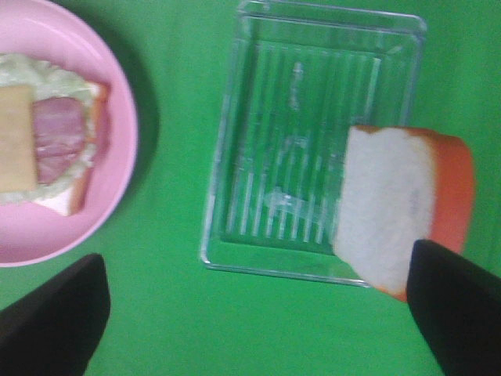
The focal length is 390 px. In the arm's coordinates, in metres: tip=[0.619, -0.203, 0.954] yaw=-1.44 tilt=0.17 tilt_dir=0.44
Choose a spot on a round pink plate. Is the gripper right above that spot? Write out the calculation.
Round pink plate: pixel (39, 29)
Going straight down, the gripper lands at: (257, 160)
Offset right in the image ≈ -0.169 m
Offset up in the image ≈ 0.100 m
Image right, in the arm's axes = (cos(yaw), sin(yaw)) = (cos(-1.44), sin(-1.44)) = (0.130, -0.991)
Image up, in the arm's axes = (-sin(yaw), cos(yaw)) = (0.991, 0.130)
Move = offset right × image right + offset up × image up = -0.169 × (0.130, -0.991) + 0.100 × (0.991, 0.130) = (0.077, 0.180) m
New position = tip + move = (0.619, -0.203) + (0.077, 0.180) = (0.696, -0.023) m
Distance to move = √(0.077² + 0.180²) = 0.196 m
Lined up (within 0.02 m)? 0.196 ≥ 0.02, so no
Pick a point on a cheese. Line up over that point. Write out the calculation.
Cheese: pixel (18, 162)
Going straight down, the gripper lands at: (257, 160)
Offset right in the image ≈ -0.180 m
Offset up in the image ≈ 0.001 m
Image right, in the arm's axes = (cos(yaw), sin(yaw)) = (cos(-1.44), sin(-1.44)) = (0.130, -0.991)
Image up, in the arm's axes = (-sin(yaw), cos(yaw)) = (0.991, 0.130)
Move = offset right × image right + offset up × image up = -0.180 × (0.130, -0.991) + 0.001 × (0.991, 0.130) = (-0.022, 0.179) m
New position = tip + move = (0.619, -0.203) + (-0.022, 0.179) = (0.597, -0.024) m
Distance to move = √((-0.022)² + 0.179²) = 0.180 m
Lined up before moving (within 0.02 m)? 0.180 ≥ 0.02, so no
